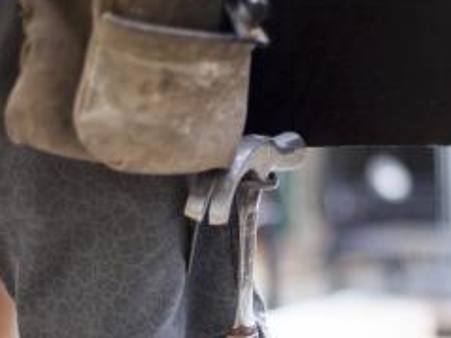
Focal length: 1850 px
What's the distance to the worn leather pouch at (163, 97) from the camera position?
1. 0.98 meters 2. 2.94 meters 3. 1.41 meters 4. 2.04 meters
3.
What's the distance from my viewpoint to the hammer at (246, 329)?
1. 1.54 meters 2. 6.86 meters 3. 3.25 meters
1.
